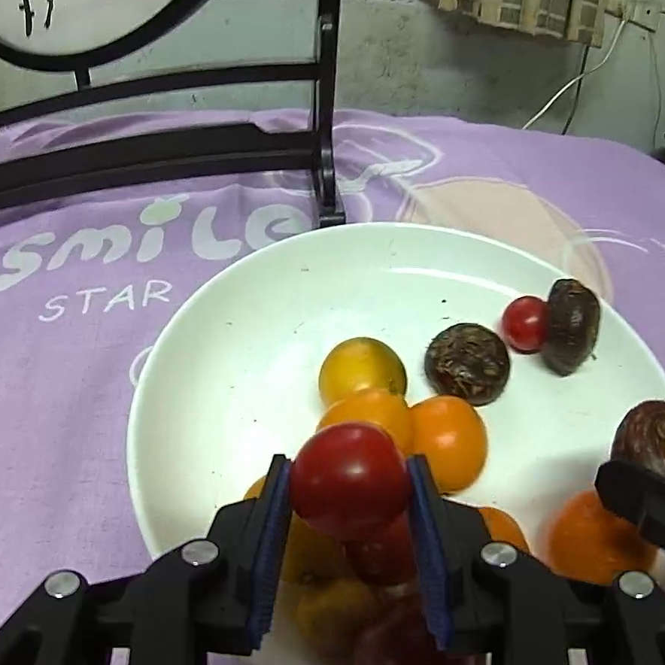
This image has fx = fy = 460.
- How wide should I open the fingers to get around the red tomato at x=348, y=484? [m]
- 0.028 m
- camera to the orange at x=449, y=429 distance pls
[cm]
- 16.8 cm
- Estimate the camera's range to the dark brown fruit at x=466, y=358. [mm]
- 210 mm
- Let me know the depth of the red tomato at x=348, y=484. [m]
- 0.102 m
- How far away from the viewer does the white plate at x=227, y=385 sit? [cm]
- 21.1 cm
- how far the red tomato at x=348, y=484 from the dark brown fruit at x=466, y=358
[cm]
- 12.4 cm
